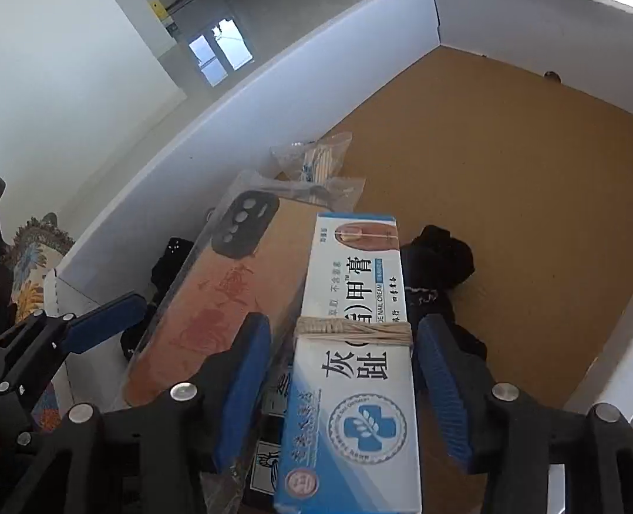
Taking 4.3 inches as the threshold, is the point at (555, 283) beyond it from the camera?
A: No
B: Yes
B: Yes
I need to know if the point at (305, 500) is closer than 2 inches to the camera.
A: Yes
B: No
B: No
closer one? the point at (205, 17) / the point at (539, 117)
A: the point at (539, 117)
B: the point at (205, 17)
A: the point at (539, 117)
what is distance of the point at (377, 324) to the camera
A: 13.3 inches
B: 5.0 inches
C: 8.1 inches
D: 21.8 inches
B: 5.0 inches
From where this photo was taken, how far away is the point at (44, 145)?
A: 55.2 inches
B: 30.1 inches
A: 55.2 inches
